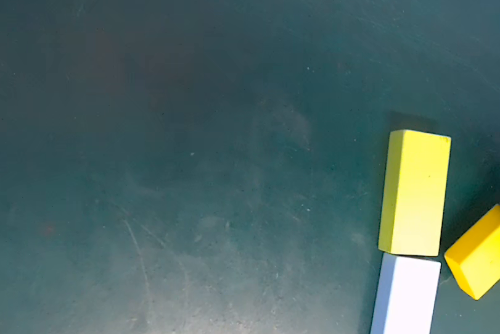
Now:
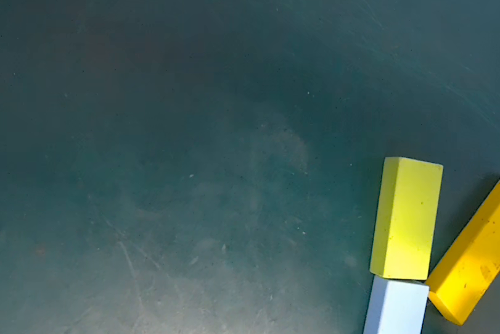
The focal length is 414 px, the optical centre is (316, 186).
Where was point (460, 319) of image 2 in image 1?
[475, 297]
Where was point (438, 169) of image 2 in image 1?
[445, 141]
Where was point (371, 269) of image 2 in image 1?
[379, 246]
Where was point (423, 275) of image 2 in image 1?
[433, 250]
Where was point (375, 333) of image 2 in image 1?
[385, 311]
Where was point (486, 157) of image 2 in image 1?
[498, 127]
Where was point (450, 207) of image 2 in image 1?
[467, 180]
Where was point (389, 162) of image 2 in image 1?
[395, 135]
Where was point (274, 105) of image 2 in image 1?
[273, 81]
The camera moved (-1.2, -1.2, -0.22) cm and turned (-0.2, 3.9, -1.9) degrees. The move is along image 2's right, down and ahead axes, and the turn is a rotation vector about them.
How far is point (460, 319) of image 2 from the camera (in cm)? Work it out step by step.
In image 1: (475, 297)
Lens distortion: small, but non-square pixels can throw off triangulation
Estimated depth ≈ 23.9 cm
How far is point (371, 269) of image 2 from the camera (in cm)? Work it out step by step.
In image 1: (379, 246)
Lens distortion: small, but non-square pixels can throw off triangulation
Estimated depth ≈ 22.3 cm
